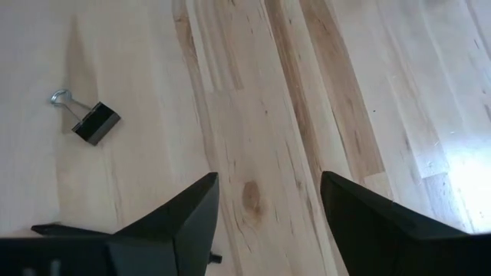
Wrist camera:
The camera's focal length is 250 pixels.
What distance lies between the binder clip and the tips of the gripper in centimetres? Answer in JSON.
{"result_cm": 16.9}
